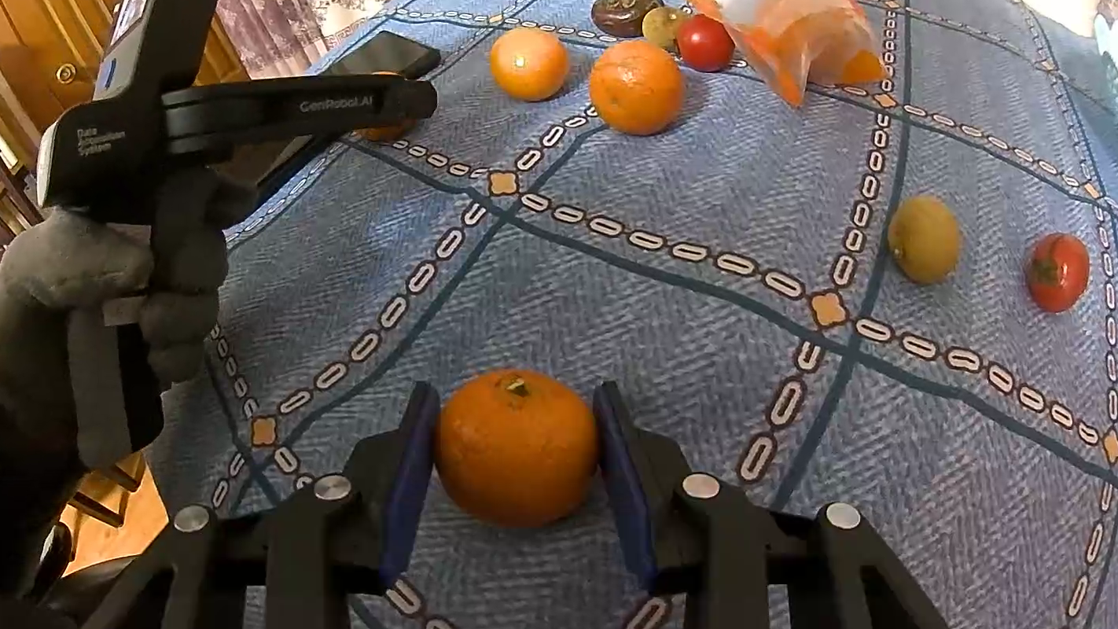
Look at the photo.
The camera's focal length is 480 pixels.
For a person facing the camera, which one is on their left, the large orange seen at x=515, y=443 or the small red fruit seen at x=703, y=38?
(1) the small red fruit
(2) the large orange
1
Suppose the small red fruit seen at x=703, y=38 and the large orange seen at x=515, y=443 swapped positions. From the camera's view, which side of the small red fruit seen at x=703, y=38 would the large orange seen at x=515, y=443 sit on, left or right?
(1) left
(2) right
2
